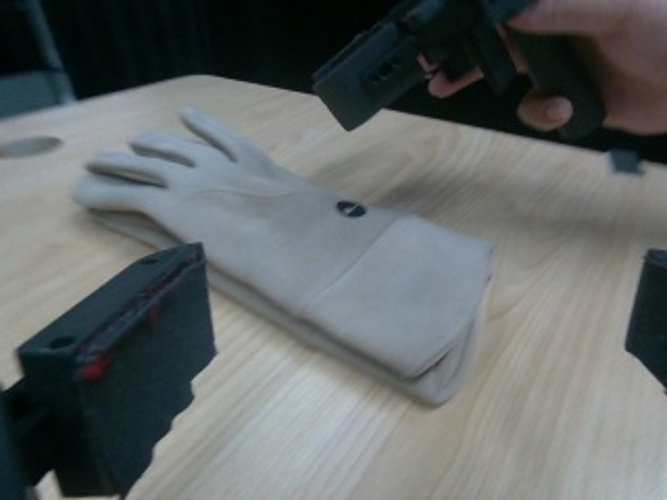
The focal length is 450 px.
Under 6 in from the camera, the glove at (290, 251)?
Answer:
Nope.
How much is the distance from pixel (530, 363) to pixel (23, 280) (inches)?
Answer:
About 9.6 in.
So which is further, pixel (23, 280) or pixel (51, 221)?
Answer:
Pixel (51, 221).
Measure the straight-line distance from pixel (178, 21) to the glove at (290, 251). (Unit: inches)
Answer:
About 68.8 in.
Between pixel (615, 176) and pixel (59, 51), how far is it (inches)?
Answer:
About 66.0 in.
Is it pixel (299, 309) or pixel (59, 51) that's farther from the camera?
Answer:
Pixel (59, 51).
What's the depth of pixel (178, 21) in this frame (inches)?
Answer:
About 65.9 in.
